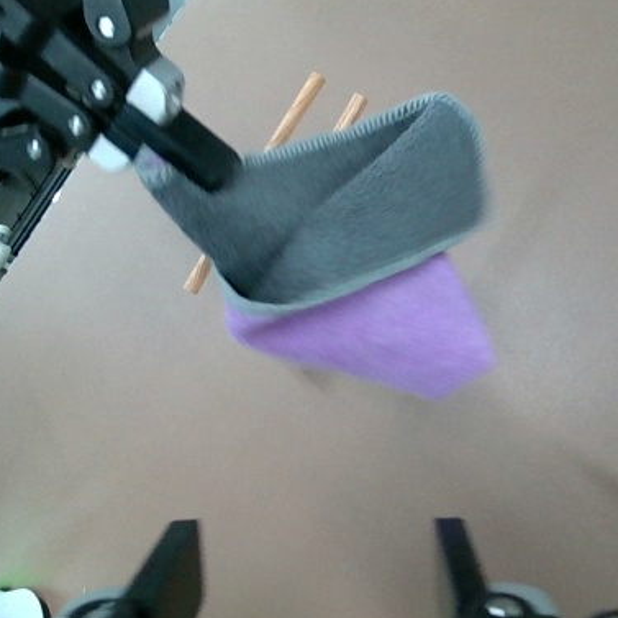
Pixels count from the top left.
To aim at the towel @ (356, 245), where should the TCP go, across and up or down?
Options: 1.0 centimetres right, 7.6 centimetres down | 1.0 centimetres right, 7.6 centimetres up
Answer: 1.0 centimetres right, 7.6 centimetres up
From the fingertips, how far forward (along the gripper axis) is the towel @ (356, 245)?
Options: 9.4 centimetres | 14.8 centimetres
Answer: 9.4 centimetres
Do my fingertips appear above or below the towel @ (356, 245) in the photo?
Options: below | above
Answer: below
